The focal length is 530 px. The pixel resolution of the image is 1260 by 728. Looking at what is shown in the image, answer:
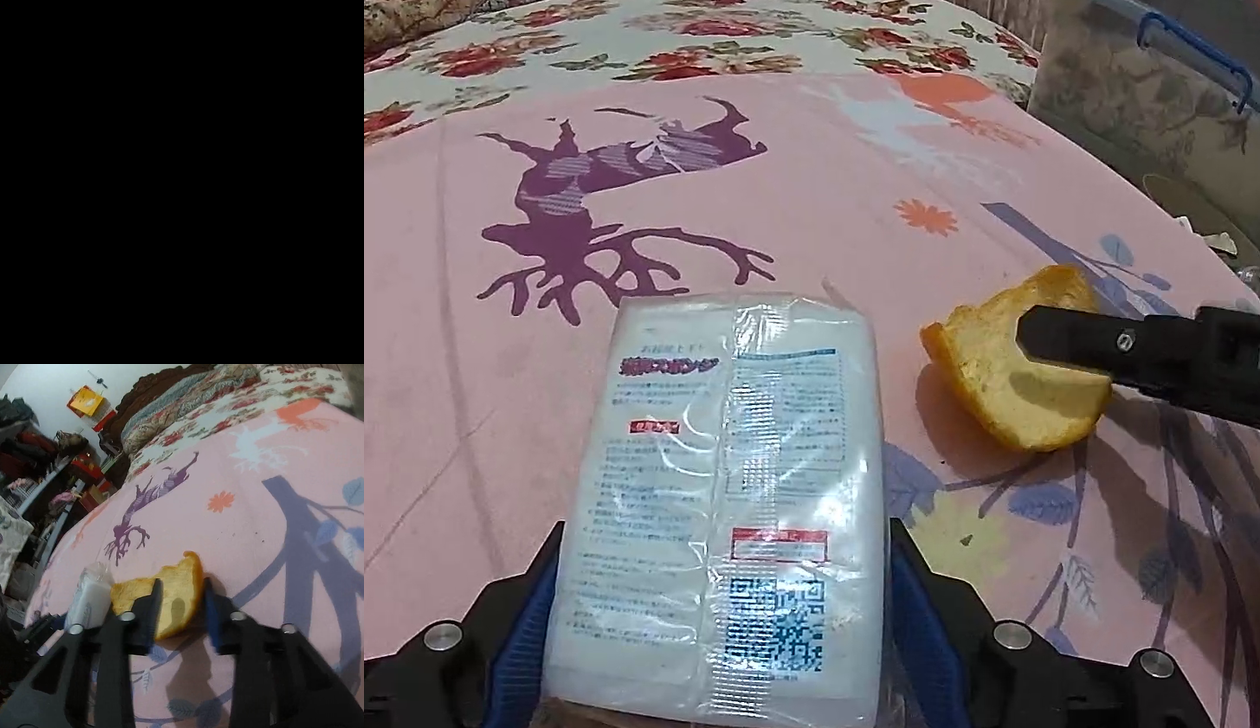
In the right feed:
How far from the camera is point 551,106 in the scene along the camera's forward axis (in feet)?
1.061

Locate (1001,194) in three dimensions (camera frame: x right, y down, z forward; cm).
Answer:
(12.2, -10.8, 31.2)

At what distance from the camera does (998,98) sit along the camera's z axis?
492mm

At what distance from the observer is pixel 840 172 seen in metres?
0.283

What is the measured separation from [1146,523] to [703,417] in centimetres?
16.1

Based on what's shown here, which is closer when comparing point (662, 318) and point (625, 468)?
point (625, 468)

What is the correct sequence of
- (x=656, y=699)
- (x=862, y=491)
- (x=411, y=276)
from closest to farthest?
(x=656, y=699)
(x=862, y=491)
(x=411, y=276)

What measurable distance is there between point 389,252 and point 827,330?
20.8cm

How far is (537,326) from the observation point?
164 mm

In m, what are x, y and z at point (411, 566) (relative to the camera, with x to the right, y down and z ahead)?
(-0.101, 0.051, 0.100)

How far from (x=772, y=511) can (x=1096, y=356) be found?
119mm

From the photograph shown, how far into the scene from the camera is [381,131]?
0.424m

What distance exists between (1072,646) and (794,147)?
0.937 feet

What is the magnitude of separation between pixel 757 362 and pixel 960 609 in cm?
6.3

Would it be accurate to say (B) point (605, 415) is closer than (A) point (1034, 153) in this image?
Yes

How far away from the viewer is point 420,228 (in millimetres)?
196

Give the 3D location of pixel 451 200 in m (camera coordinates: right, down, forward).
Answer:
(-0.179, -0.088, 0.215)

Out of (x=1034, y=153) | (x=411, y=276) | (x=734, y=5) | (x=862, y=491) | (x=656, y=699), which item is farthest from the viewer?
(x=734, y=5)

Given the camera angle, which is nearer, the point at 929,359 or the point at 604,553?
the point at 604,553

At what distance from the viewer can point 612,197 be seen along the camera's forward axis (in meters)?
0.231

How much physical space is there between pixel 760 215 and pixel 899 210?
0.245 feet

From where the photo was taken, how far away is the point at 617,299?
0.593 ft

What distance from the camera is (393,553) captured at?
0.330 feet
